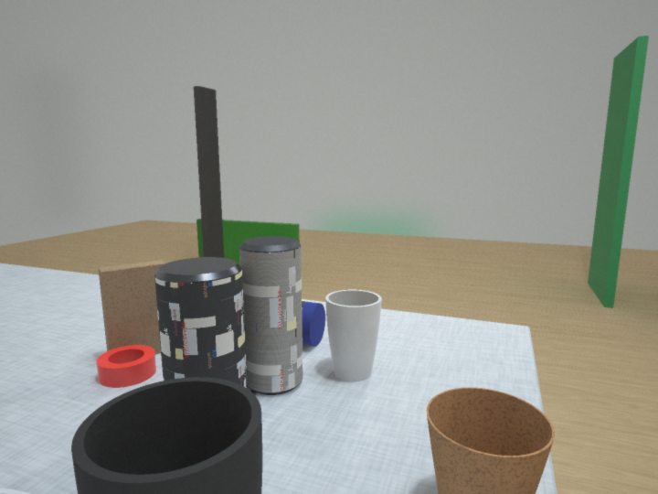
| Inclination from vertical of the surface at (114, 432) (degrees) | 1 |
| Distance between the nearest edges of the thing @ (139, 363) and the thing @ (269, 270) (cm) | 9.2 |
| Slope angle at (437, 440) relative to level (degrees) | 81 |
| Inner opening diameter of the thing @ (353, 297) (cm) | 4.7 |
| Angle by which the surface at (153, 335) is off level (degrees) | 90 |
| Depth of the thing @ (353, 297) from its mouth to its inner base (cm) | 7.3 |
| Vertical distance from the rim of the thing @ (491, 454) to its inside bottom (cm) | 5.6 |
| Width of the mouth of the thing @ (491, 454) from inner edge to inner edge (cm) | 6.4 |
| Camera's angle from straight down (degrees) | 79 |
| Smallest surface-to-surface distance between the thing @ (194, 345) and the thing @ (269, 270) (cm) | 0.5 |
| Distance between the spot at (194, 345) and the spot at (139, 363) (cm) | 11.7 |
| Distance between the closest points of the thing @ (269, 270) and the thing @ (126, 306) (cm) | 11.1 |
